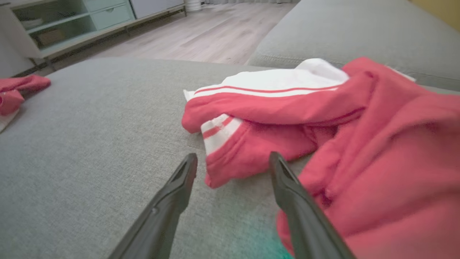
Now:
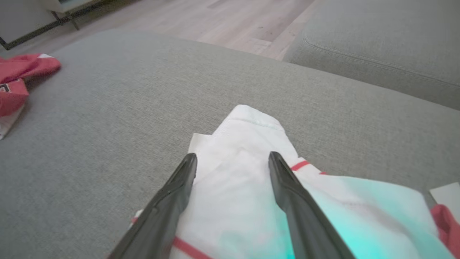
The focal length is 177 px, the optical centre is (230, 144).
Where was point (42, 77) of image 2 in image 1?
[34, 91]
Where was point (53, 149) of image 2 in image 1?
[48, 131]
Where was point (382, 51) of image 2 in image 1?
[315, 52]
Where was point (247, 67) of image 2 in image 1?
[209, 67]
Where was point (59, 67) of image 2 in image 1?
[49, 83]
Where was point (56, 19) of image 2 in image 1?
[35, 65]
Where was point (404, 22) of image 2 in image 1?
[329, 31]
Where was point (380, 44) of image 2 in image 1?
[313, 47]
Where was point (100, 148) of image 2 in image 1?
[91, 123]
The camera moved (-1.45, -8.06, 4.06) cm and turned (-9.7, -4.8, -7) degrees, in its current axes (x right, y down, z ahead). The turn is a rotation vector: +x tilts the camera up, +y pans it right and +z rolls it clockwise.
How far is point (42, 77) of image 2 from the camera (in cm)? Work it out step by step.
Match in image 1: (34, 91)
Lens distortion: too large to triangulate
Estimated depth ~ 26.5 cm
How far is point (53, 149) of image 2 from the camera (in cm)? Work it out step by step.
Match in image 1: (48, 131)
Lens distortion: too large to triangulate
Estimated depth ~ 17.2 cm
